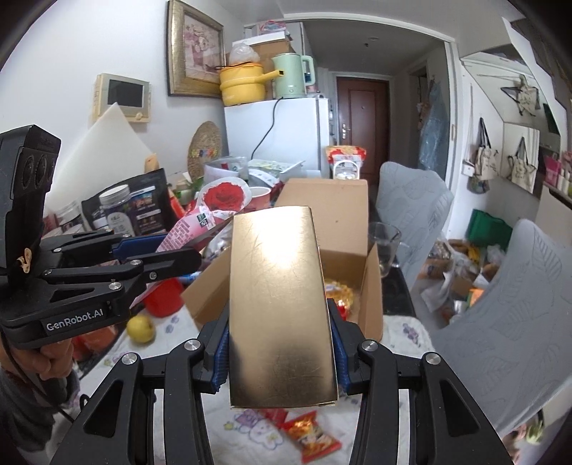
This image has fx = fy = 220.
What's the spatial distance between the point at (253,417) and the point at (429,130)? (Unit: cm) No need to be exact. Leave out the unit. 225
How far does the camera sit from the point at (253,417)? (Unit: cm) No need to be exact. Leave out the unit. 23
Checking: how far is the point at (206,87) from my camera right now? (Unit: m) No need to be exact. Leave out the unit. 0.78
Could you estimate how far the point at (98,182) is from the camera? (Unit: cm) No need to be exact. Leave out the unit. 40
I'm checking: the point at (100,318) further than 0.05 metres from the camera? Yes.
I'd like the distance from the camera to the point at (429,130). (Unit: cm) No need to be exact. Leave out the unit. 147
